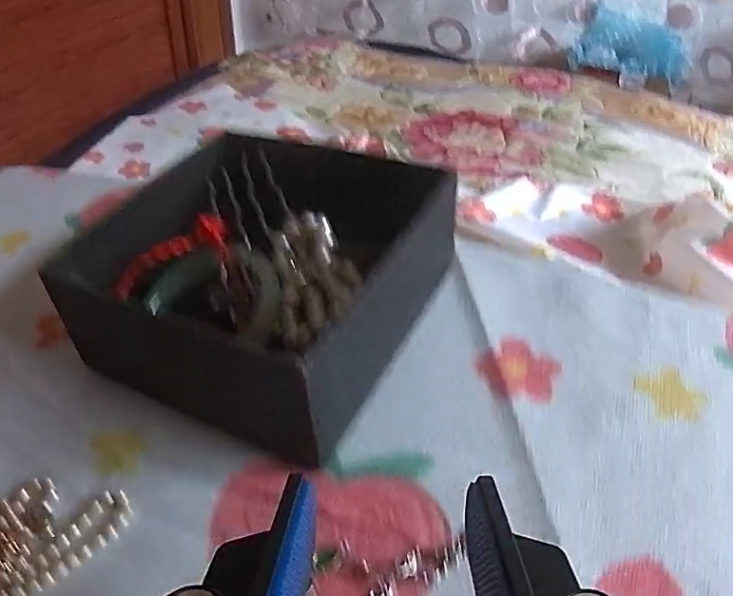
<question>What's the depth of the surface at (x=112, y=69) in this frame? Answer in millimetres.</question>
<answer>~1098 millimetres</answer>
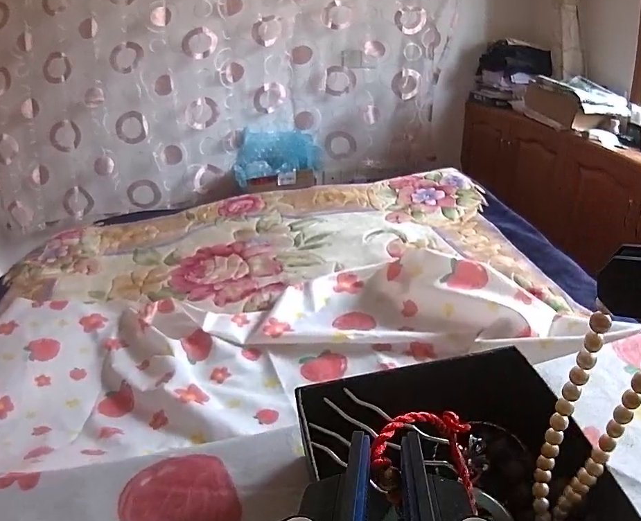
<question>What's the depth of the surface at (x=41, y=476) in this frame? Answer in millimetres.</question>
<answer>~217 millimetres</answer>
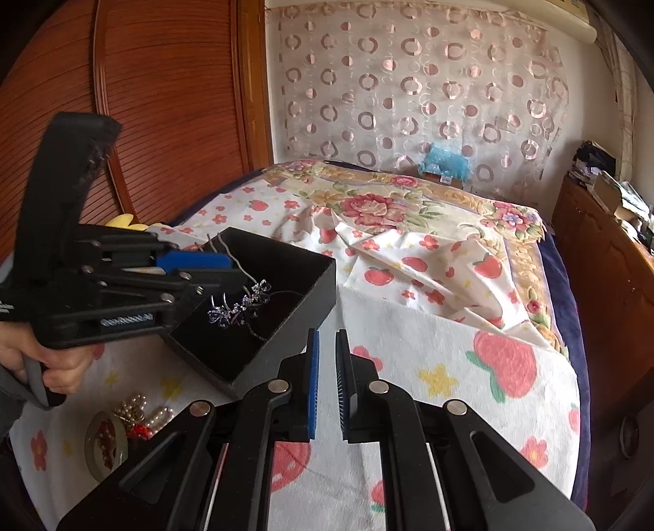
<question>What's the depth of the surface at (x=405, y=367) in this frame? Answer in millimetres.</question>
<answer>~188 millimetres</answer>
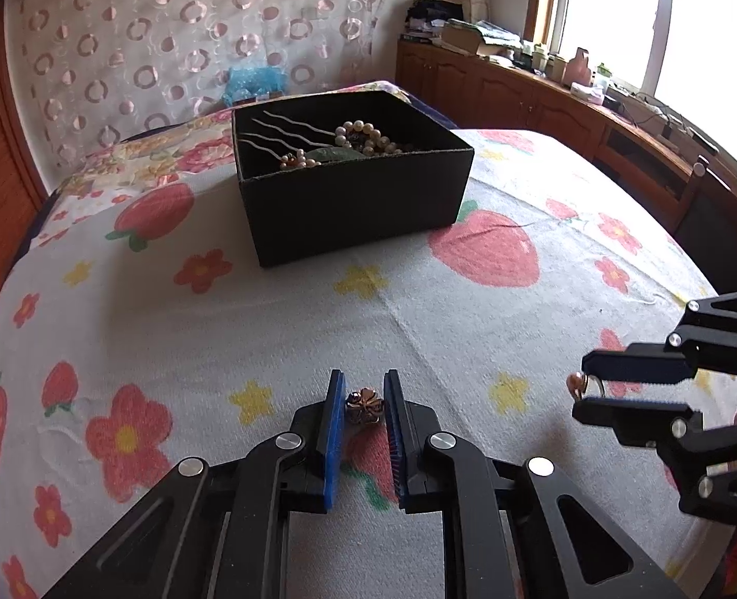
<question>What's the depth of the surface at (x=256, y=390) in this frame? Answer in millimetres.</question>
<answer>~128 millimetres</answer>
